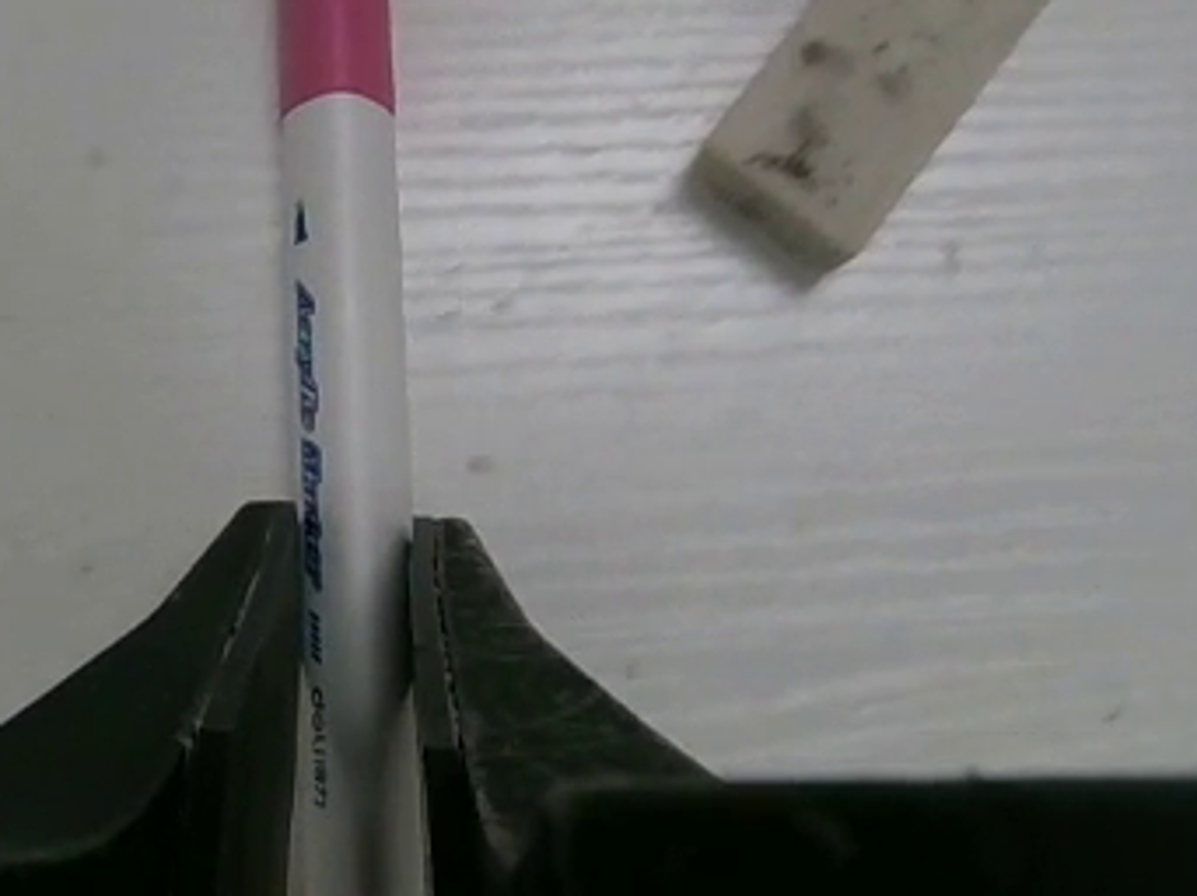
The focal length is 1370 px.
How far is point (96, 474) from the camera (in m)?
0.153
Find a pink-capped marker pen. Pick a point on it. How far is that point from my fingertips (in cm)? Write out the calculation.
Where the fingertips would meet: pixel (358, 540), depth ~ 14.9 cm
Pink-capped marker pen: pixel (337, 57), depth ~ 15.1 cm
Forward = object depth - fingertip depth = 15.1 - 14.9 = 0.2 cm
Right of the fingertips ~ -0.2 cm
Down from the fingertips ~ -5.3 cm
Distance = sqrt(forward**2 + right**2 + down**2) = sqrt(0.2**2 + (-0.2)**2 + (-5.3)**2) = 5.3 cm
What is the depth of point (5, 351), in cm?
15.4
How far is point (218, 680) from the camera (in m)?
0.095
